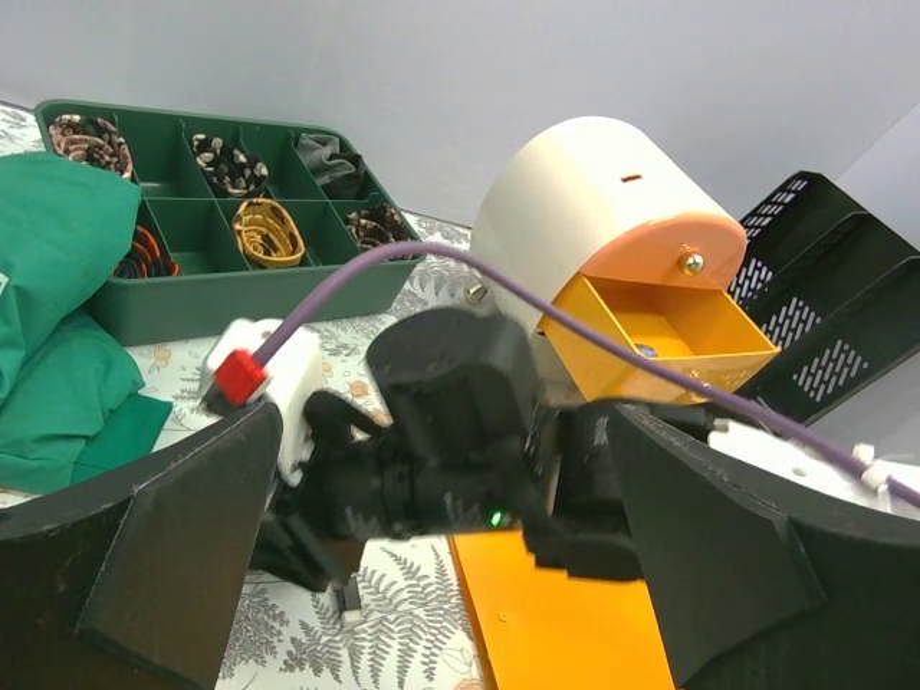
For the fingers to line up with the orange folder at 551,628, the hand should shift 8.2cm to the right.
The estimated depth of the green tray at 219,291 from the camera is 45.0cm.
In the left-right direction, the green tray at 219,291 is displaced from the claw by 18.4cm to the left.
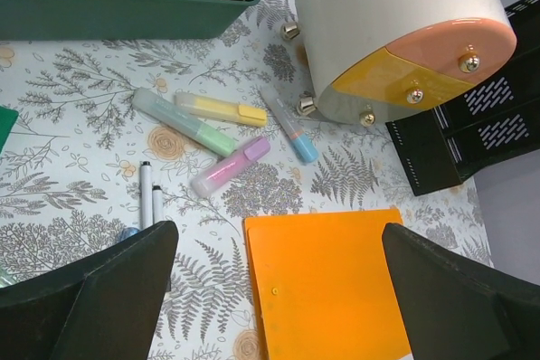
For the fingers to line up with the lilac highlighter at 218,175, the hand should shift 7.1cm to the left.
The estimated depth of the blue pen at 302,143 from the camera is 48.2cm.
In the left-right direction, the blue pen at 302,143 is displaced from the claw by 2.7cm to the right.
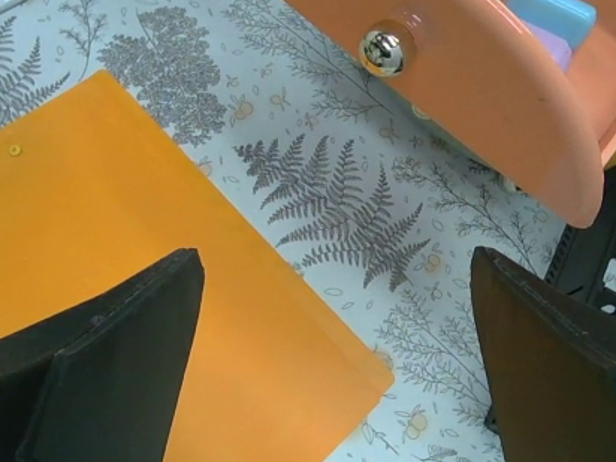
For the fingers to line up with the orange folder at 78,195, the hand should shift 17.9cm to the left.
The estimated depth of the orange folder at 78,195 from the camera is 40.3cm.
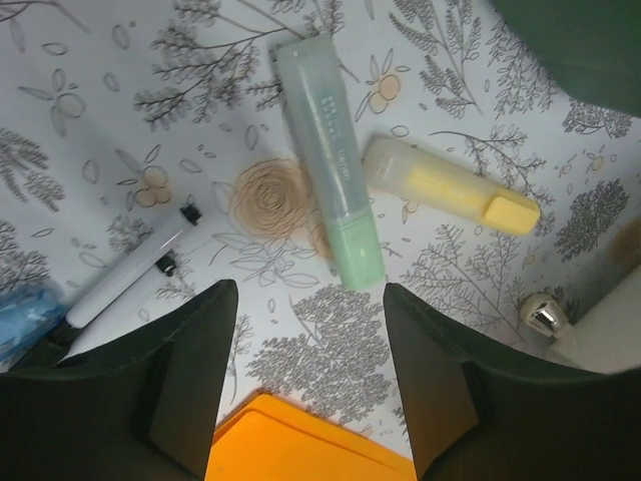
For the fingers to line up with the yellow highlighter at 415,174, the hand should shift 4.9cm to the right.
The estimated depth of the yellow highlighter at 415,174 from the camera is 18.5cm.
